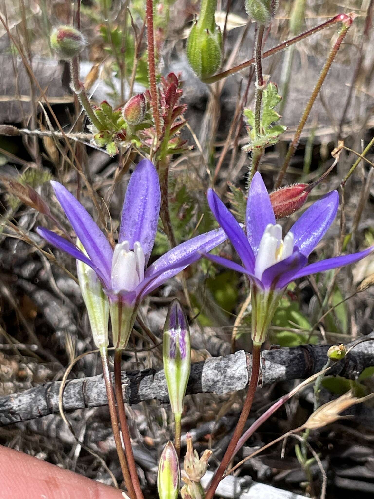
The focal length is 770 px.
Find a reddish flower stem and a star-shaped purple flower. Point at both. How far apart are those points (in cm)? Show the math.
Reddish flower stem: pixel (314, 96), depth ≈ 16.6 cm
Star-shaped purple flower: pixel (130, 243), depth ≈ 15.6 cm
Difference in the image plane ≈ 5.0 cm
Depth difference = 16.6 - 15.6 = 1.0 cm
Straight-line distance = √(difference in the image plane² + depth difference²) = √(5.0² + 1.0²) = 5.1 cm
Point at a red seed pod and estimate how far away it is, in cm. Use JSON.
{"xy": [288, 199], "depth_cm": 16.5}
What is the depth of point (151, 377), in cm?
17.3
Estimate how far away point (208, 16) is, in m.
0.166
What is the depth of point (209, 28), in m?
0.168
